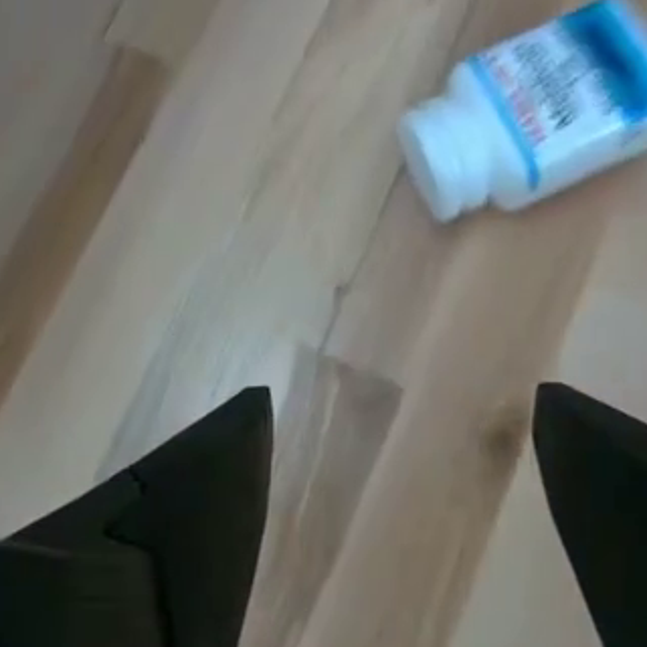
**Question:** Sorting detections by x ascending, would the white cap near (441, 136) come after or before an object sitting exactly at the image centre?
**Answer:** after

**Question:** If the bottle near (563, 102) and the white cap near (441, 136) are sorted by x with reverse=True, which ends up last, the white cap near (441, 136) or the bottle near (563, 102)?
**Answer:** the white cap

